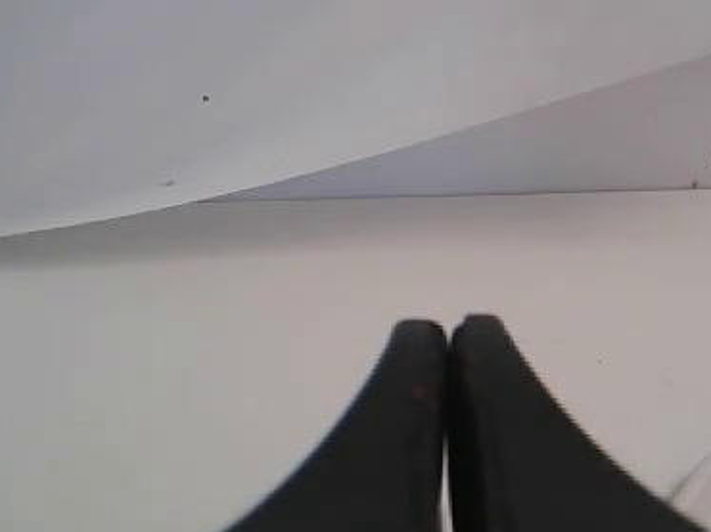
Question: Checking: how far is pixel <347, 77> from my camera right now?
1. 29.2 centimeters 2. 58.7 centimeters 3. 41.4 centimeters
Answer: 2

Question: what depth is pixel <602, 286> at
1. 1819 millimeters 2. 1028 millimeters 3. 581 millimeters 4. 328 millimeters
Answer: 3

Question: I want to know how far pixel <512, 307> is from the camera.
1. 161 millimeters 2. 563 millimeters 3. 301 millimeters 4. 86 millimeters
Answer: 2

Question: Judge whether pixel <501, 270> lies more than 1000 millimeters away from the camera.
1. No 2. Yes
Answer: 1

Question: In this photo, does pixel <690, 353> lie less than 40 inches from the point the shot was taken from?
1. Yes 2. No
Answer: 1

